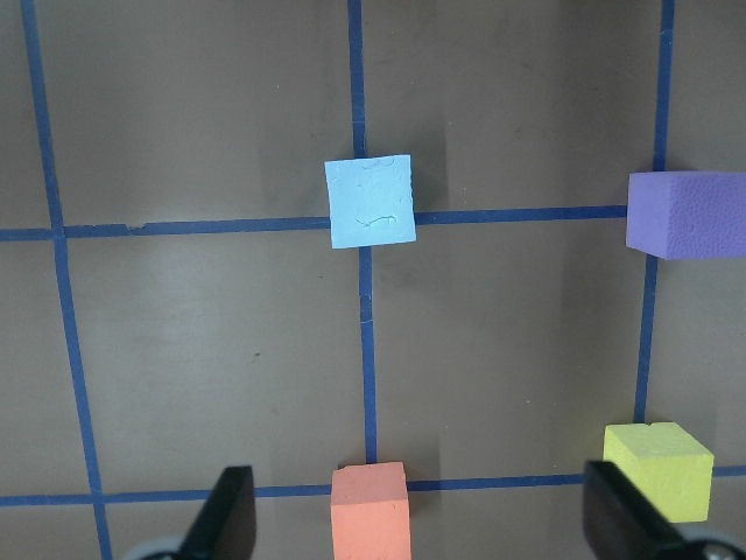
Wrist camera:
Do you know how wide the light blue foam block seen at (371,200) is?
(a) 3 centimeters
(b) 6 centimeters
b

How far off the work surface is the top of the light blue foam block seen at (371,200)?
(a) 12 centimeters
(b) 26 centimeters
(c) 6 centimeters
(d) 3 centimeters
c

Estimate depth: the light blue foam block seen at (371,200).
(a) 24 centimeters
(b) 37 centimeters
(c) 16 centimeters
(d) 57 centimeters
b

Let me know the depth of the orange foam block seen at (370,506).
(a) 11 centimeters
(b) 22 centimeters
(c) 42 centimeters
c

